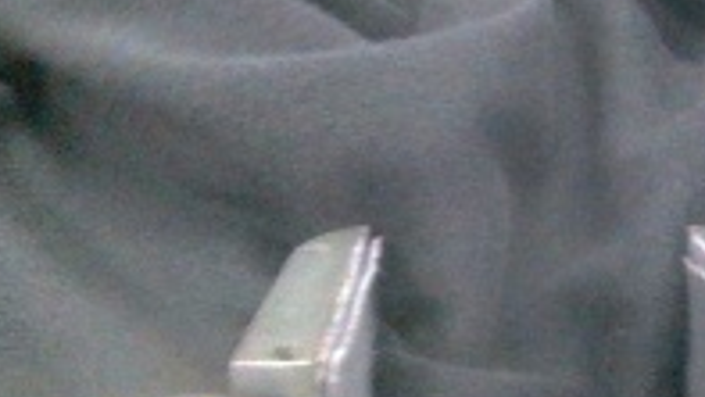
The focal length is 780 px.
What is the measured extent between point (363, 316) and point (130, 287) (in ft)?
0.111

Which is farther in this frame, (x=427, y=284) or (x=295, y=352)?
(x=427, y=284)

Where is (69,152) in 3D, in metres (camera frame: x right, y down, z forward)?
(-0.041, -0.007, 0.120)

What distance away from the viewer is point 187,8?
4.96 inches

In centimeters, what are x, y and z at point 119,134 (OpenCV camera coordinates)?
(-3.2, -0.9, 11.6)

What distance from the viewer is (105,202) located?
11.4 cm

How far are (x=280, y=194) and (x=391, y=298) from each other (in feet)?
0.067

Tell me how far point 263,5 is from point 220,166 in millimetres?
34

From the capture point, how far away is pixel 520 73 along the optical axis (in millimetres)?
112

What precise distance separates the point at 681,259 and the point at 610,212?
1.4cm

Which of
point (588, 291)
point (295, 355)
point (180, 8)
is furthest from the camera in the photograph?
point (180, 8)

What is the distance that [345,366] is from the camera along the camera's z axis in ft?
0.248

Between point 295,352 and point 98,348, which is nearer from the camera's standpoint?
point 295,352

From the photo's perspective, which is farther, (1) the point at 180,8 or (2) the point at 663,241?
(1) the point at 180,8

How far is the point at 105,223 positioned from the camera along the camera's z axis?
0.111 m

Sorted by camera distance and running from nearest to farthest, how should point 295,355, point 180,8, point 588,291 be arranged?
1. point 295,355
2. point 588,291
3. point 180,8

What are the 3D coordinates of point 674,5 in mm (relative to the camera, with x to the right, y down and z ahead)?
(54, -33, 126)

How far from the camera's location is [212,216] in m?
0.110

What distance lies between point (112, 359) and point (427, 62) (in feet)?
0.185

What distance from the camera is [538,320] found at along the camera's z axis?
0.096m

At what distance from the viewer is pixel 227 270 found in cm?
10.3

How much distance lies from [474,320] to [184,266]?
38mm

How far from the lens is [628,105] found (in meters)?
0.114
